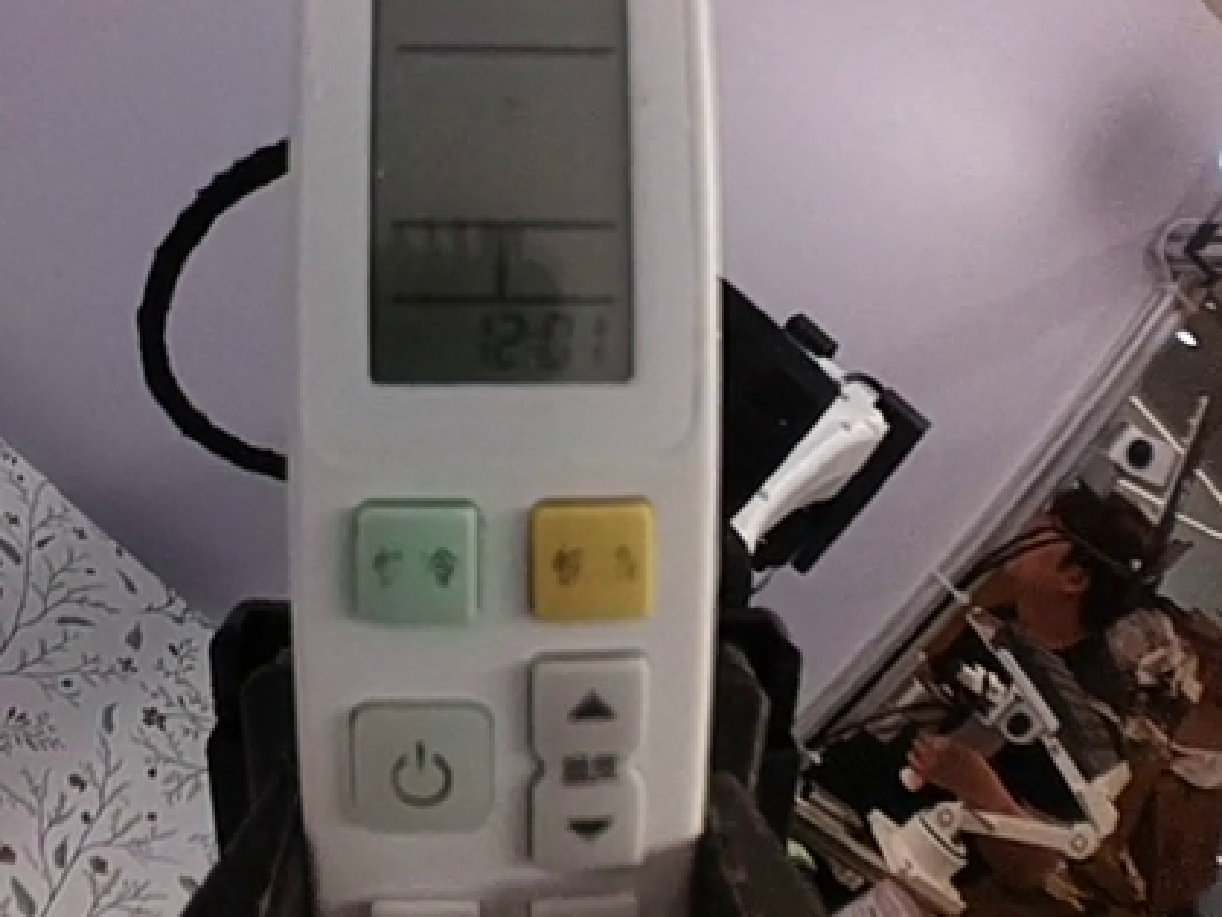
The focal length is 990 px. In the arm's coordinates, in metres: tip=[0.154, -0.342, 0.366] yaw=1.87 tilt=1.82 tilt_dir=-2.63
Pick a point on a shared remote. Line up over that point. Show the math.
Shared remote: at (501, 213)
Where the gripper would land: below the picture
Offset right in the picture: about -0.039 m
Offset up in the picture: about -0.010 m (measured in the arm's xy plane; from this camera angle, the point appears above the landing spot)
Picture right, in the arm's axes = (cos(yaw), sin(yaw)) = (cos(1.87), sin(1.87)) = (-0.295, 0.956)
Picture up, in the arm's axes = (-sin(yaw), cos(yaw)) = (-0.956, -0.295)
Move = offset right * picture right + offset up * picture up = -0.039 * (-0.295, 0.956) + (-0.010) * (-0.956, -0.295) = (0.021, -0.034) m
Goal = tip + move = (0.154, -0.342) + (0.021, -0.034) = (0.175, -0.376) m
Length of the move = sqrt(0.021^2 + (-0.034)^2) = 0.040 m
Lined up before the move (within 0.02 m)? 0.040 >= 0.02, so no
